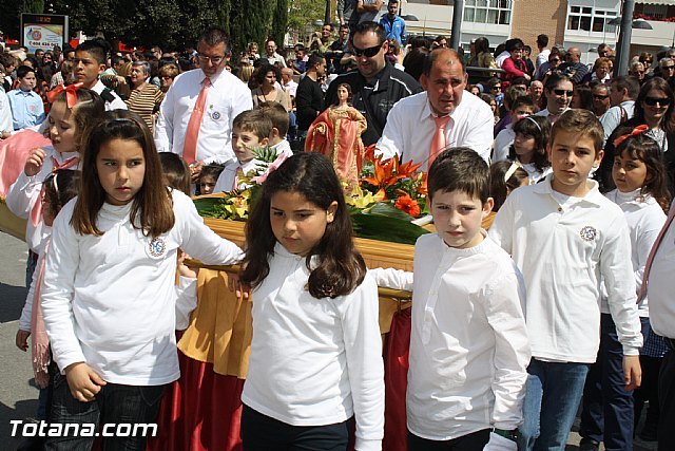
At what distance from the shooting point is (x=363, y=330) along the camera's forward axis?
110 inches

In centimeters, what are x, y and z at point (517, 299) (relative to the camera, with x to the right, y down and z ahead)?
(63, 26, 290)

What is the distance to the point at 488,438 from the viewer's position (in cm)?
296

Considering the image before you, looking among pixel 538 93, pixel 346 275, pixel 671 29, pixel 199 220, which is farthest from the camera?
pixel 671 29

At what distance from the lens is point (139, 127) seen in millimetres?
3145

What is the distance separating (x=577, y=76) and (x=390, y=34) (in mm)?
2714

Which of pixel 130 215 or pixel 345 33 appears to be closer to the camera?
pixel 130 215

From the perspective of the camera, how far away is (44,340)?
3.54 m

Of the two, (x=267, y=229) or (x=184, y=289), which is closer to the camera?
(x=267, y=229)

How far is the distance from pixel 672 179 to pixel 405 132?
2282 mm

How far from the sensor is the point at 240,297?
3188 mm

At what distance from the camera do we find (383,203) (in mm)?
3932

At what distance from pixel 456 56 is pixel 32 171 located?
2.35 m

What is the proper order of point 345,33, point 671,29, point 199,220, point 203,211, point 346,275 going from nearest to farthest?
point 346,275 < point 199,220 < point 203,211 < point 345,33 < point 671,29

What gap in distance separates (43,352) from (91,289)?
607mm

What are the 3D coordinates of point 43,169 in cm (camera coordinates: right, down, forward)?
(-150, -29, 425)

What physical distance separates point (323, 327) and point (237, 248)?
829 millimetres

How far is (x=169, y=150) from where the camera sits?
22.4 feet

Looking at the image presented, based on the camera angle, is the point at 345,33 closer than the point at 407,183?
No

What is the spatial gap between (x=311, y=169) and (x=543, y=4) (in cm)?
4846

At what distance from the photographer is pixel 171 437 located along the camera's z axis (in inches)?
152

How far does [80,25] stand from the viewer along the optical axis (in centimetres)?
3550

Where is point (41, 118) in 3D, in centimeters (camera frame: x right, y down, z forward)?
(-443, -160, 1248)
